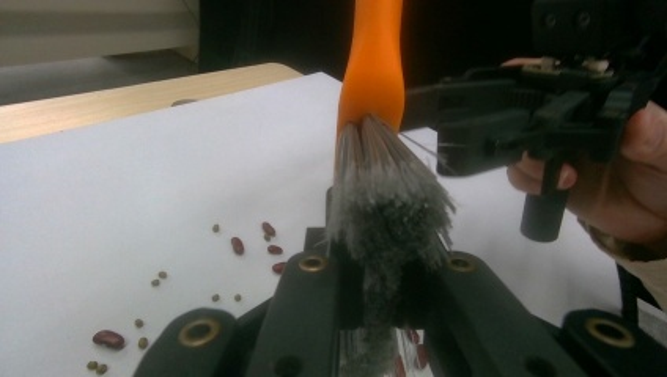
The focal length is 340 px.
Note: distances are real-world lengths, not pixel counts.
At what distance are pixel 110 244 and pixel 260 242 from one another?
10.4cm

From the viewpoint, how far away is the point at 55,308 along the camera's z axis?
19.7 centimetres

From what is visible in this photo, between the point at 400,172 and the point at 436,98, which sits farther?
the point at 436,98

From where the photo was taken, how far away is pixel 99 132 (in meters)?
0.328

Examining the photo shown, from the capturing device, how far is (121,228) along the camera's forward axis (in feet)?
0.823

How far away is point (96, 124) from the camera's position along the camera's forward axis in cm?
33.5

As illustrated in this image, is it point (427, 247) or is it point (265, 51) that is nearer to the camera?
point (427, 247)

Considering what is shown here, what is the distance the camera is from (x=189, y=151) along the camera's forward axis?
1.117ft

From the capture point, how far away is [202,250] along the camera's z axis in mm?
254

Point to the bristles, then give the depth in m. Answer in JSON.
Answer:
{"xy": [389, 209], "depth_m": 0.072}

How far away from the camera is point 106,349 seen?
0.188 m

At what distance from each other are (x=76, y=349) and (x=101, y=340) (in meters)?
0.012

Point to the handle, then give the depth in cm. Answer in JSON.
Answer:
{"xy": [373, 71], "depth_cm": 11.8}

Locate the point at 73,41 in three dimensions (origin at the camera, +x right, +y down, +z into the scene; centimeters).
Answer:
(-92.4, -52.2, 120.0)

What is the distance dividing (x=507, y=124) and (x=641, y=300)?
13.03 inches

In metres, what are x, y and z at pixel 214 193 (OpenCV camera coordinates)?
(-0.106, 0.005, 0.303)

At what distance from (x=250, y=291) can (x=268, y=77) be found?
43.0 cm

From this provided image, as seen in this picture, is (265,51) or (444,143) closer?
(444,143)

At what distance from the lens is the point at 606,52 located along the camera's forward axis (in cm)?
16.7
